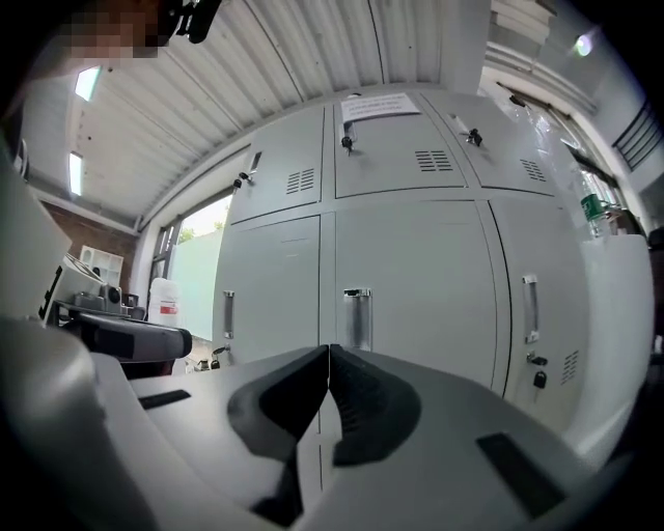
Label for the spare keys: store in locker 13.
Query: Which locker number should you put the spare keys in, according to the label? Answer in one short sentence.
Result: The spare keys should go in locker 13.
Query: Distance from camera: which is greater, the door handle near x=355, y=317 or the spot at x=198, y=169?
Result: spot at x=198, y=169
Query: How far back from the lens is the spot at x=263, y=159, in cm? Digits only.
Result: 40.0
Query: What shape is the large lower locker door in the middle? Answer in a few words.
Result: Roughly rectangular
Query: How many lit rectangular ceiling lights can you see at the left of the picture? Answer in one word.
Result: Two
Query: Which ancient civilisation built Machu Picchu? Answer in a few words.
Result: The Inca civilisation
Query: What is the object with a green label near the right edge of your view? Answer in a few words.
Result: A plastic bottle
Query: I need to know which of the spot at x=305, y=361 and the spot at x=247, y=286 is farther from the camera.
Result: spot at x=247, y=286
